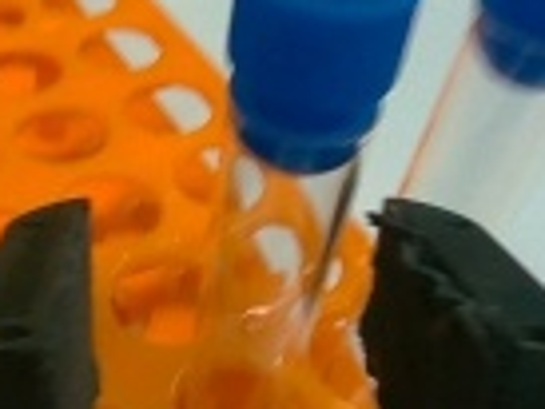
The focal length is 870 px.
the point at (252, 407) camera depth: 0.12m.
front-most of the point at (208, 33), the point at (395, 315): The point at (395, 315).
viewer distance to the point at (328, 180): 0.09m.
